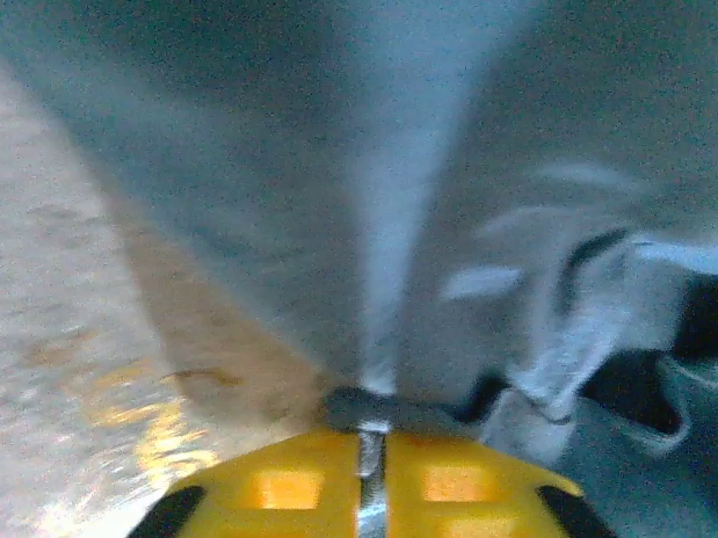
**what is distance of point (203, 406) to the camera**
6.9cm

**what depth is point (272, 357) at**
7.1cm

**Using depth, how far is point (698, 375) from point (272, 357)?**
13.2cm

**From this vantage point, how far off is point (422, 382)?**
9.2cm

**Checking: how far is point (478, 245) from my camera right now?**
8.7cm

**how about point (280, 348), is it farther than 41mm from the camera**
yes

